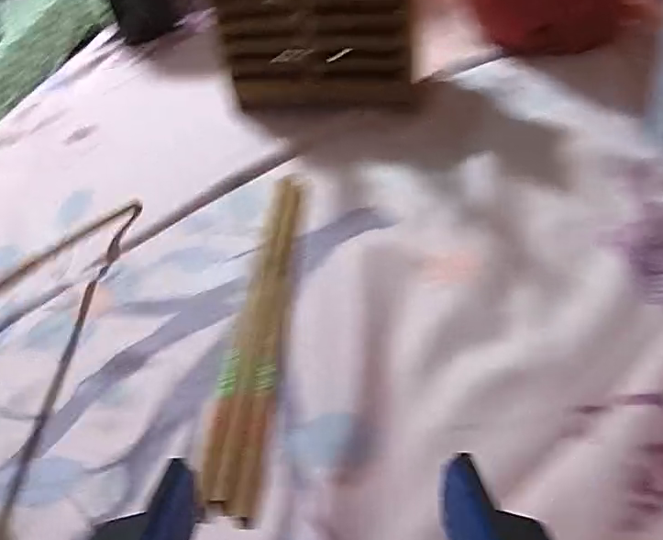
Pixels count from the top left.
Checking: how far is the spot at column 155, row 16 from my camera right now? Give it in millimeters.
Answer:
Somewhere near 569 mm.
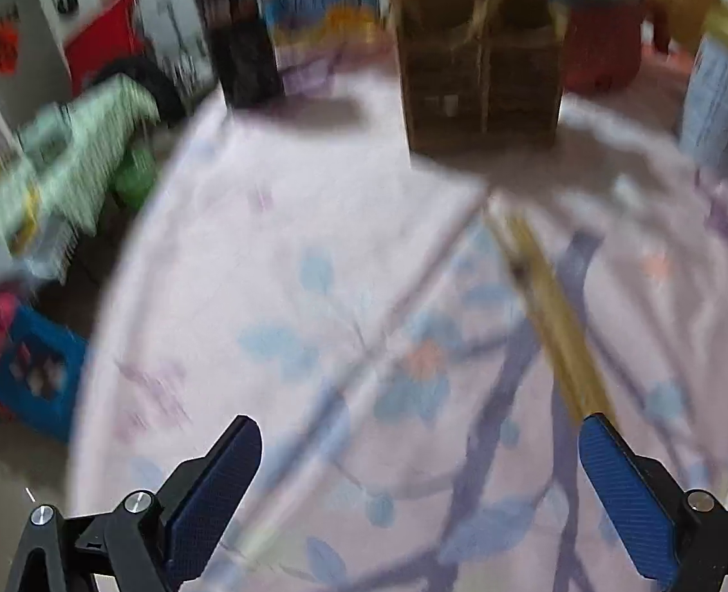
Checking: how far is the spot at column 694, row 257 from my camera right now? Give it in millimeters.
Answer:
Somewhere near 242 mm.
